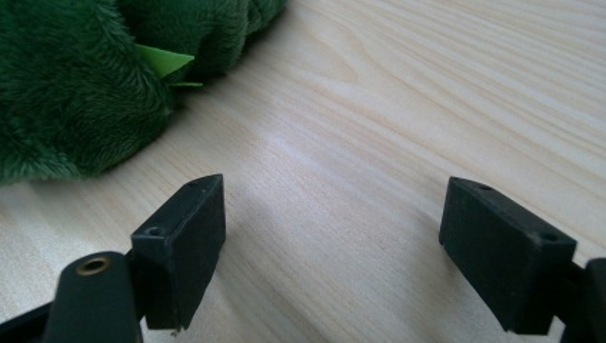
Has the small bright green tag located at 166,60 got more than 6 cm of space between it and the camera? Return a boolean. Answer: true
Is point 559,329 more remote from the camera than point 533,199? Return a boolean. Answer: false
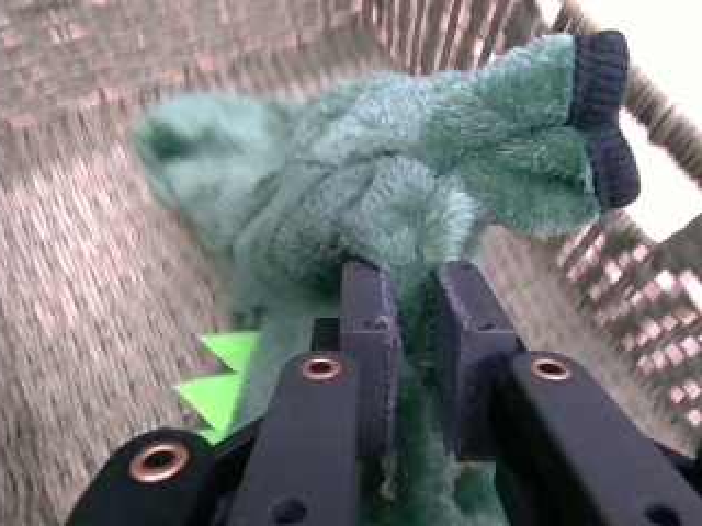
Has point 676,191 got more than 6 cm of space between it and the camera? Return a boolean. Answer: true
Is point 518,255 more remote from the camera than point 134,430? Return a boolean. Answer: true
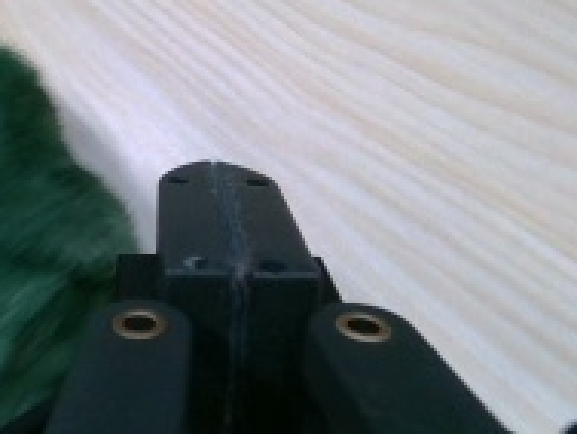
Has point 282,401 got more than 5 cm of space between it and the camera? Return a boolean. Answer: true
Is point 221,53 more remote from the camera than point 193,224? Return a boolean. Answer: true
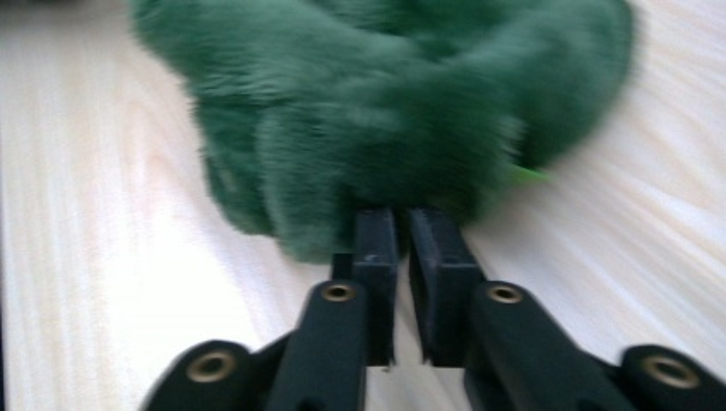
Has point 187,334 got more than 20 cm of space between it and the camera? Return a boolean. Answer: false
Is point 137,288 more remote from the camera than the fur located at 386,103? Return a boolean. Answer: true
